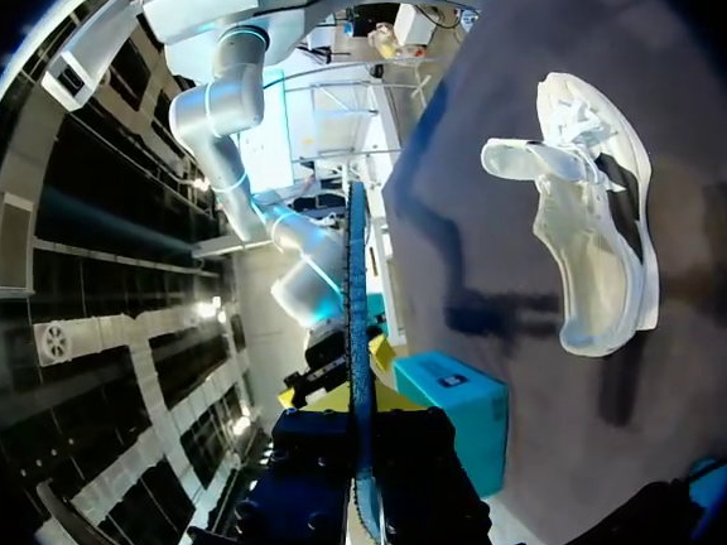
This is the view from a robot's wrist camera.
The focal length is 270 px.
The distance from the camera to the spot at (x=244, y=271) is 251.0in.
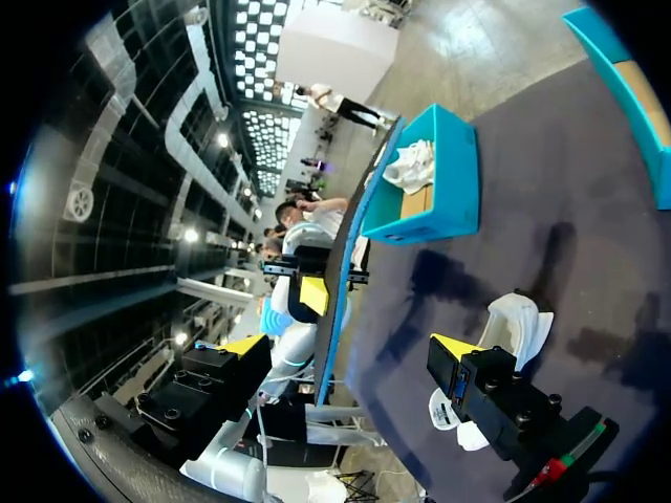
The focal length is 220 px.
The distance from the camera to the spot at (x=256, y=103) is 214.1in.
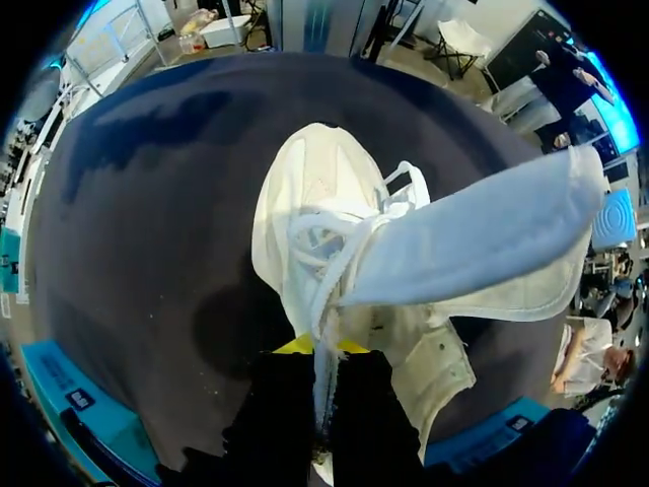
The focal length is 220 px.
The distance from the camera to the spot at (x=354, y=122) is 9.8in.
